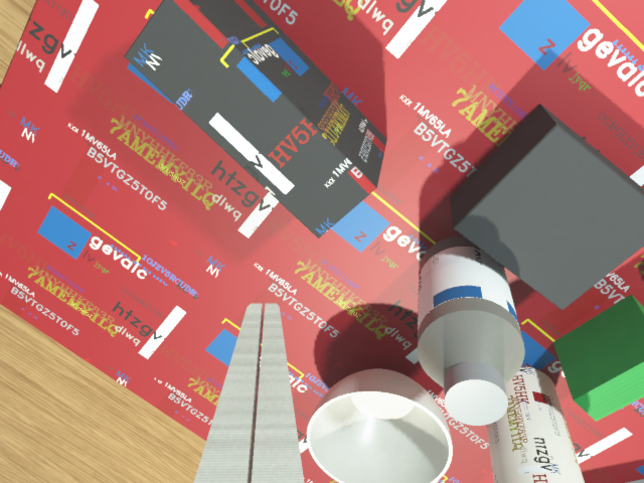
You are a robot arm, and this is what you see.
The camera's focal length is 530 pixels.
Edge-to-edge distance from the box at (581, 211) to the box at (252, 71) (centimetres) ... 5.6 centimetres
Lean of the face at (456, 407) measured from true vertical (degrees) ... 90 degrees
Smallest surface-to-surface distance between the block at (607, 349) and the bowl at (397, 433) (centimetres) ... 8.3 centimetres
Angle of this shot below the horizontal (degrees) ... 61 degrees
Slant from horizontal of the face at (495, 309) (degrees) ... 89 degrees
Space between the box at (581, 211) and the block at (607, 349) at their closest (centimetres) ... 5.0 centimetres
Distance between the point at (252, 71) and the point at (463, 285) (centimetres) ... 16.3 centimetres
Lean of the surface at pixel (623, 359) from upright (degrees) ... 0 degrees
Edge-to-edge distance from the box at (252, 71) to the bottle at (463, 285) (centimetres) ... 7.6 centimetres
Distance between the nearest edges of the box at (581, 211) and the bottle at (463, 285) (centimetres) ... 0.9 centimetres
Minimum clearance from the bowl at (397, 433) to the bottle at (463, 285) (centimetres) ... 4.5 centimetres
